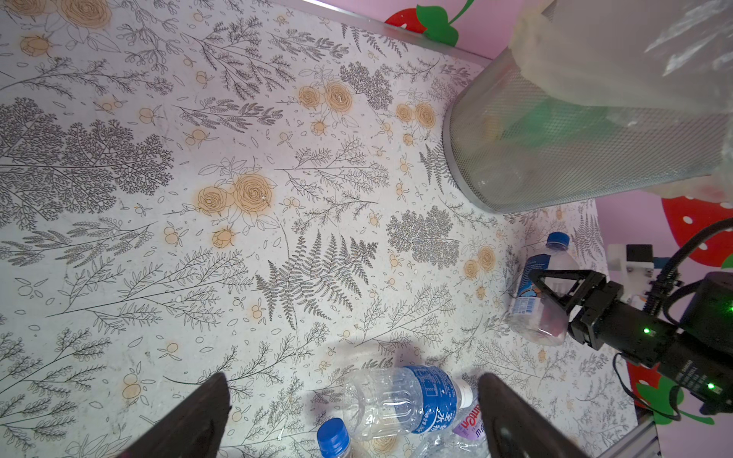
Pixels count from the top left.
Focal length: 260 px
Estimate the vertical offset, in the tool frame, from the end-effector axis to the bottle seen at (398, 401).
Answer:
6.8 inches down.
How far ahead of the fingertips, along the gripper's axis, is the bottle seen at (398, 401)?
Answer:
4.0 inches.
How far is the bottle seen at (398, 401) laterally from where the fingertips are?
Answer:
1.6 inches right.
